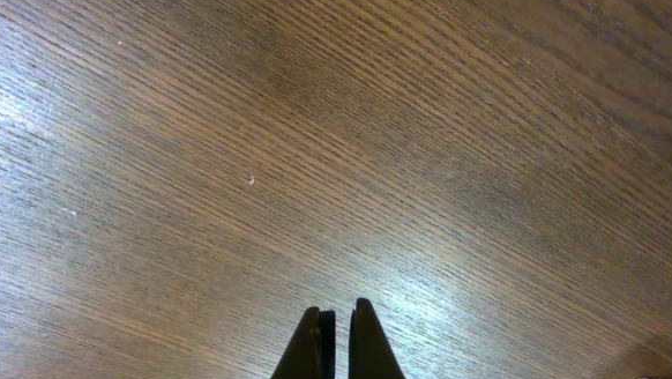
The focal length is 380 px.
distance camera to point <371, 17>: 111 millimetres
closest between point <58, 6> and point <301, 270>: Point <58, 6>
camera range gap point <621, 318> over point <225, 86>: 43 millimetres
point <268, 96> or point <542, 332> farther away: Point <542, 332>
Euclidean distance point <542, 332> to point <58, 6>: 215 millimetres
